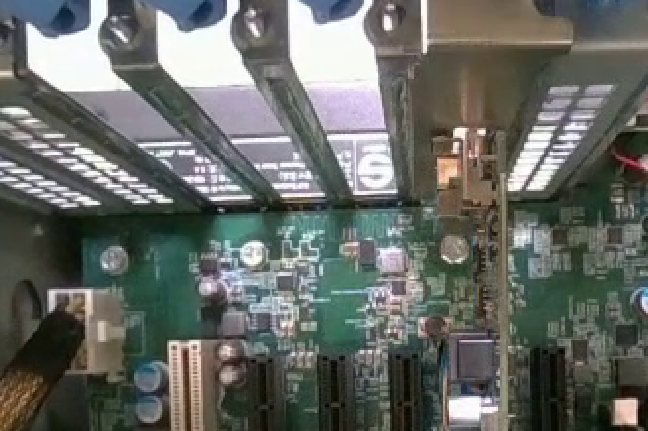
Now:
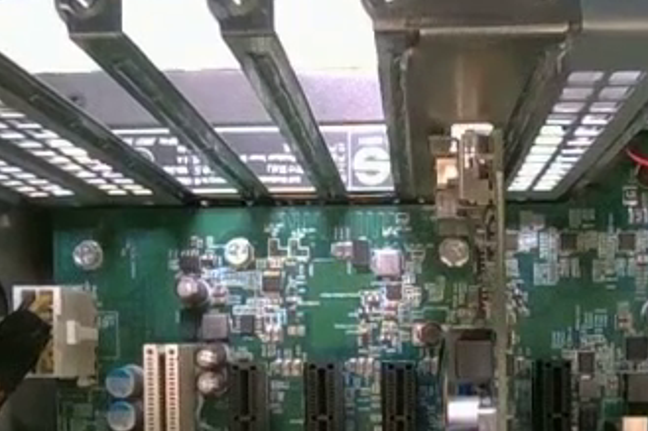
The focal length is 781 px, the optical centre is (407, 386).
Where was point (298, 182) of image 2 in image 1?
[308, 187]
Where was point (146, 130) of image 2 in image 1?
[168, 143]
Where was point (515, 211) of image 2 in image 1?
[511, 210]
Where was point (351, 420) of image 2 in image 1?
[362, 408]
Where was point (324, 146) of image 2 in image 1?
[331, 154]
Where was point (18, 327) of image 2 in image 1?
[57, 327]
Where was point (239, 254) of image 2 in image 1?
[254, 256]
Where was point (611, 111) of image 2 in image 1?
[590, 118]
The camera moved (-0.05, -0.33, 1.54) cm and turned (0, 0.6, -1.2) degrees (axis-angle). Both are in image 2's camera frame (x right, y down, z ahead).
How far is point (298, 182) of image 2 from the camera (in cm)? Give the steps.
In image 1: (308, 187)
Lens distortion: small
With the camera's turn undone = (308, 187) rotated by (0, -0.6, 1.2) degrees = (304, 185)
Shift in x = 304 − 298 = 6 px, too small to triangulate
Depth ≈ 19.0 cm
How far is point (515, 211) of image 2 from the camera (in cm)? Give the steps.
In image 1: (511, 210)
Lens distortion: small
With the camera's turn undone = (511, 210) rotated by (0, -0.6, 1.2) degrees = (506, 212)
Shift in x = 506 − 515 = -9 px, too small to triangulate
Depth ≈ 20.7 cm
